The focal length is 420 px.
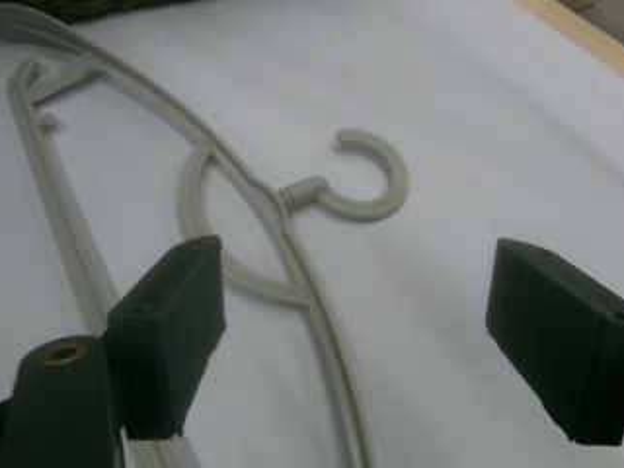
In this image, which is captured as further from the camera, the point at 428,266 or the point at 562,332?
the point at 428,266

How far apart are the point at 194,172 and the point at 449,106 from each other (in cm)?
18.9

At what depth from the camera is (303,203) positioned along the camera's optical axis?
237 mm

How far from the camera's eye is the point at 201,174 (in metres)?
0.246

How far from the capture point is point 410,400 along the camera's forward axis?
189 millimetres

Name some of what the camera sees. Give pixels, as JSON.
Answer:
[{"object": "near-edge hanger", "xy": [295, 264]}]

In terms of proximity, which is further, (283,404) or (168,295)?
(283,404)

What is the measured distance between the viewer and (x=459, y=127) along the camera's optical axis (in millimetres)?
295

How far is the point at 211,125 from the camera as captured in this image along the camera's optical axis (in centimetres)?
27.0

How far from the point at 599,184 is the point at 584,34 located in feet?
0.752

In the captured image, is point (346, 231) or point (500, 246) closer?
point (500, 246)

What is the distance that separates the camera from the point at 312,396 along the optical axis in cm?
18.5

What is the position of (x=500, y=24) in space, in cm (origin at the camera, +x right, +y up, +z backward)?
(17.0, 18.9, -37.9)

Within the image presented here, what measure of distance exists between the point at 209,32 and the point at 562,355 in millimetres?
327

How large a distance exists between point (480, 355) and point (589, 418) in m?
0.140

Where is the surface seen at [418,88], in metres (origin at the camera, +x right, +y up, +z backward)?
(0.079, 0.108, -0.314)

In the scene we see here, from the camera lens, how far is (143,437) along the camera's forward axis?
0.071m

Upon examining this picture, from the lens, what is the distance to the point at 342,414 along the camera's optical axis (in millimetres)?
182
